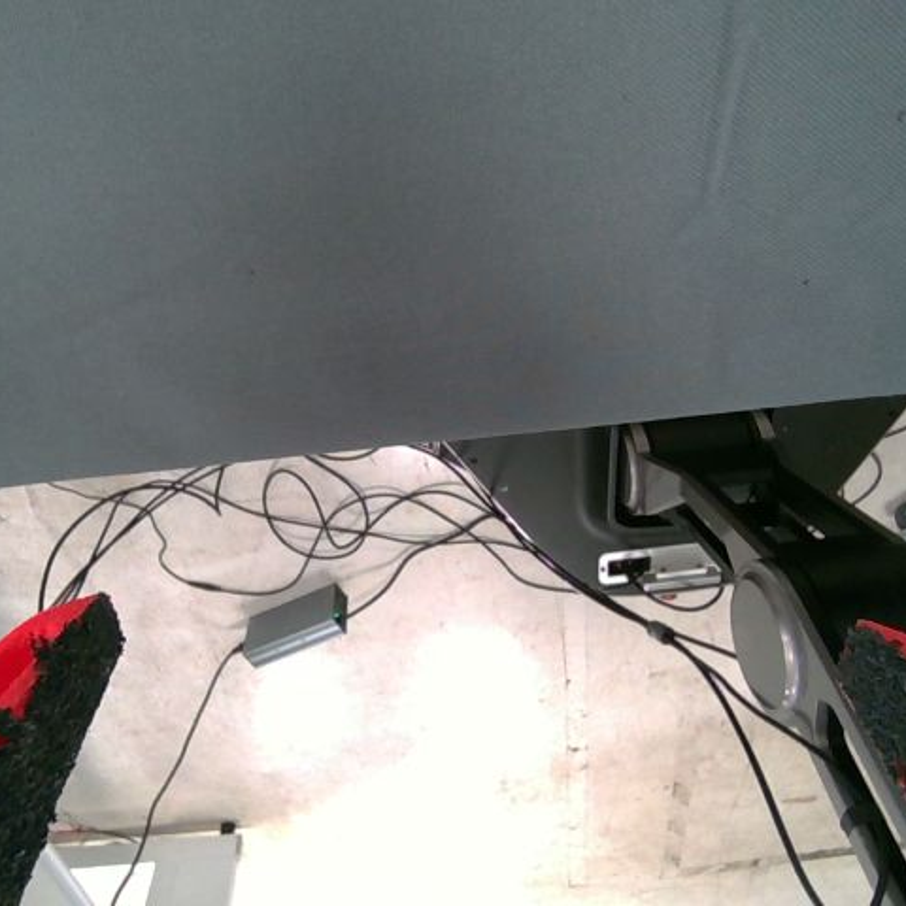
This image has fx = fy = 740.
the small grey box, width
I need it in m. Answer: approx. 0.10 m
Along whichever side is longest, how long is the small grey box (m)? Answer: approx. 0.23 m
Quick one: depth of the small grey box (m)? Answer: approx. 1.49 m
